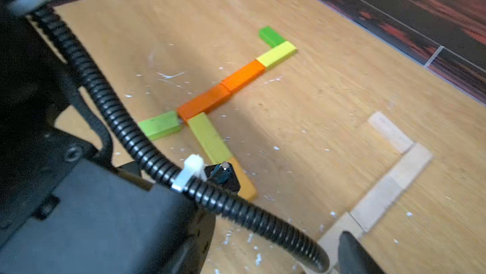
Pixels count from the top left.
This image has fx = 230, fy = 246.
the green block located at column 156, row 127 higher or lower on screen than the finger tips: Higher.
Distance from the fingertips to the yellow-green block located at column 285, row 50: 423 mm.
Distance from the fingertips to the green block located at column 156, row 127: 304 mm.
